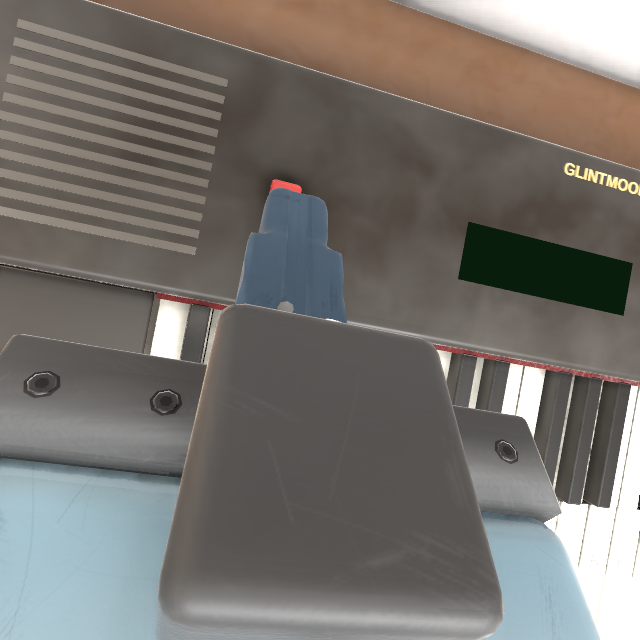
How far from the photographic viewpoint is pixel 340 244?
240mm

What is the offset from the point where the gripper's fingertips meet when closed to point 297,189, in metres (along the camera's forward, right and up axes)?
(0.070, -0.001, 0.035)

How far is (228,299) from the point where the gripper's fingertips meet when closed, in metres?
0.087

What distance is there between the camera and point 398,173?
24.6 cm

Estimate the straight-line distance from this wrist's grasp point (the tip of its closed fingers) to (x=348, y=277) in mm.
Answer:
92

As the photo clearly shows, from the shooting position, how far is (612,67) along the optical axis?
1.187ft

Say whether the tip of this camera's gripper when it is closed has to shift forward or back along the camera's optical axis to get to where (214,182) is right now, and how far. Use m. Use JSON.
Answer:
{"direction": "forward", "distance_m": 0.072}

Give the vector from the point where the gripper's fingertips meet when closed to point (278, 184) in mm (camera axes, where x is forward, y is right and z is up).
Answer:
(68, -11, 37)

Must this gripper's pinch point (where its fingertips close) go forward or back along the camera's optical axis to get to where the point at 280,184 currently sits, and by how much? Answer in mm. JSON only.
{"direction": "forward", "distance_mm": 69}

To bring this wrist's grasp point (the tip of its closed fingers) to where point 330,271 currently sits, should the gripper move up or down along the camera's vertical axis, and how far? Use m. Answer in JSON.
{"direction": "down", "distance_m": 0.021}

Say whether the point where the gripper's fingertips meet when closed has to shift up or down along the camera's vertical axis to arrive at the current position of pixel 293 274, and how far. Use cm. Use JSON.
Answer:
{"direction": "down", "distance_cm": 2.2}

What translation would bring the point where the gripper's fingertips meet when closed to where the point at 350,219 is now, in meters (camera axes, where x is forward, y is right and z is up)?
(0.087, 0.028, 0.023)

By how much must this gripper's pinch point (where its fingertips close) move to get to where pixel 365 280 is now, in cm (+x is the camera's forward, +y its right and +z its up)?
(8.9, 3.7, -1.1)

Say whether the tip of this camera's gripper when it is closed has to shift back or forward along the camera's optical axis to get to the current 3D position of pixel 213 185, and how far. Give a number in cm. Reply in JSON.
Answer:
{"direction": "forward", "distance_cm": 7.2}

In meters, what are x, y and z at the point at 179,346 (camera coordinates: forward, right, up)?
(0.242, -0.079, -0.015)

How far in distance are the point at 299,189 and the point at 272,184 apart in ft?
0.047

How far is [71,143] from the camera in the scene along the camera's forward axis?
212mm

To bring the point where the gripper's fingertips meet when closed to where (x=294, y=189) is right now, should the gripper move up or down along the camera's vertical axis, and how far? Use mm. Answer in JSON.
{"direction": "up", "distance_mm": 34}
